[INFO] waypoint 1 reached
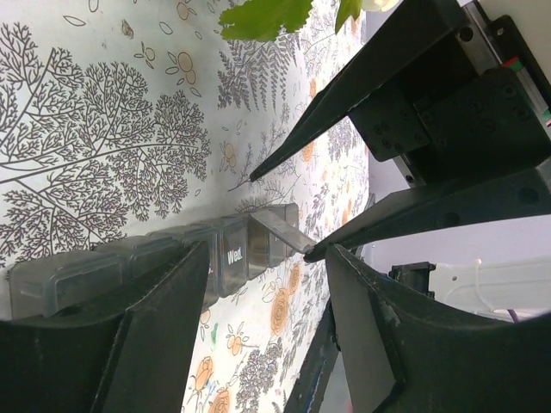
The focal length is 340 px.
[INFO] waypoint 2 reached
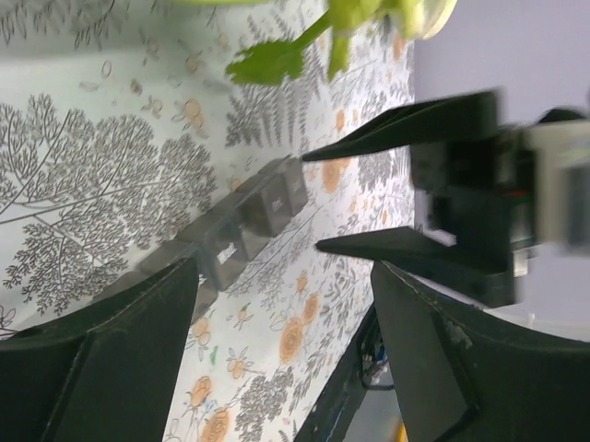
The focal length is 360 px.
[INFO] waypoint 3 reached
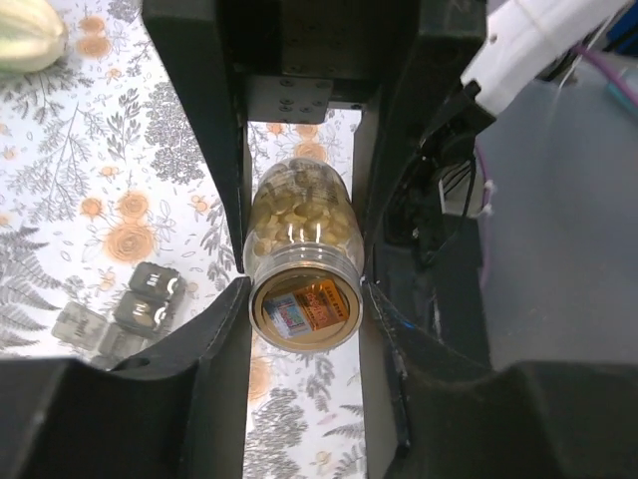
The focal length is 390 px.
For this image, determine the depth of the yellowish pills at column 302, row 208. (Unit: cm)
16.0 cm.
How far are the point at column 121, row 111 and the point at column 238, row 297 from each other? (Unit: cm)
41.2 cm.
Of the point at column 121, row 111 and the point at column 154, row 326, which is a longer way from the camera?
The point at column 121, row 111.
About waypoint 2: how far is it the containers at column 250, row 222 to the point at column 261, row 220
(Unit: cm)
1.1 cm.
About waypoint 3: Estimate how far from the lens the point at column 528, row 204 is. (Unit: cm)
49.3 cm.
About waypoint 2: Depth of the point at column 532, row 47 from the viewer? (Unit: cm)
56.7 cm.
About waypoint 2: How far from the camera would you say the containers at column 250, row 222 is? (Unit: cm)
22.4 cm.
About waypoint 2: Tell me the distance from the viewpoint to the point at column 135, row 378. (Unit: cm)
8.9 cm.
